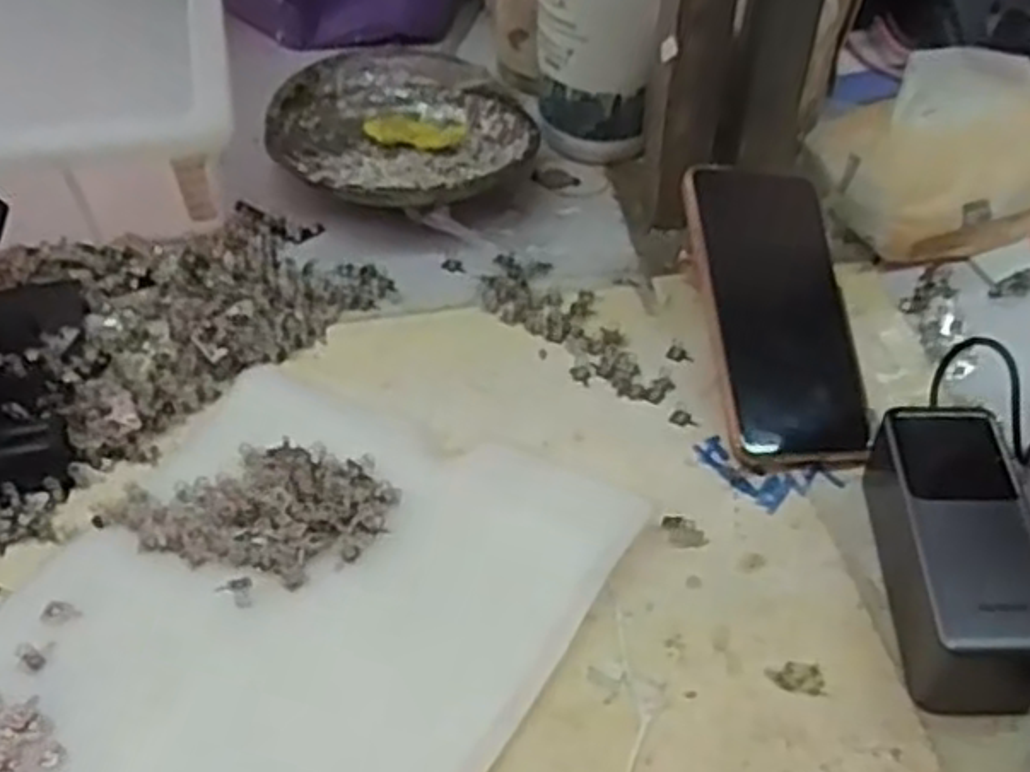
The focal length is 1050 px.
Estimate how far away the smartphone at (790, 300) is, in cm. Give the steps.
Edges: (745, 168), (805, 464)
True size across the view ≈ 15.0 cm
Apparent size = √((805 - 745)² + (464 - 168)²) = 302 px
Depth = focal length · true size / apparent size = 1050 · 15.0 / 302 = 52.2 cm
